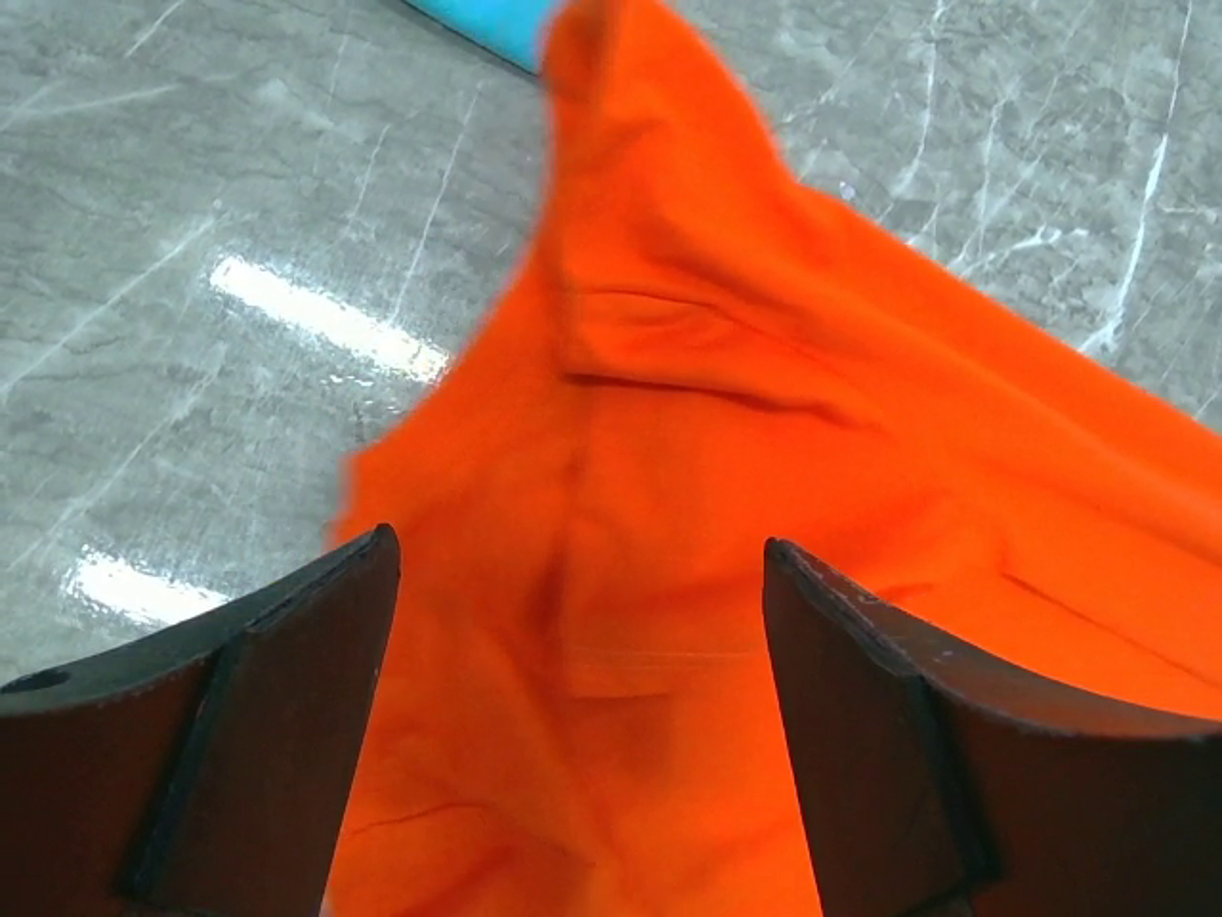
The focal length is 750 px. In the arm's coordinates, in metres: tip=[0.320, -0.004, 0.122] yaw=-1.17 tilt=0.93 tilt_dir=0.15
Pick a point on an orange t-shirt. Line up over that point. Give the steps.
Orange t-shirt: pixel (715, 367)
Going straight down, the gripper lands at: (493, 518)
Error right in the image ≈ 0.077 m
Error up in the image ≈ 0.053 m
Image right, in the arm's axes = (cos(yaw), sin(yaw)) = (cos(-1.17), sin(-1.17)) = (0.390, -0.921)
Image up, in the arm's axes = (-sin(yaw), cos(yaw)) = (0.921, 0.390)
Move = error right * image right + error up * image up = 0.077 * (0.390, -0.921) + 0.053 * (0.921, 0.390) = (0.079, -0.050) m
Goal = tip + move = (0.320, -0.004) + (0.079, -0.050) = (0.399, -0.054) m
Distance to move = sqrt(0.079^2 + (-0.050)^2) = 0.093 m
Lined up before the move (within 0.02 m)? 0.093 >= 0.02, so no
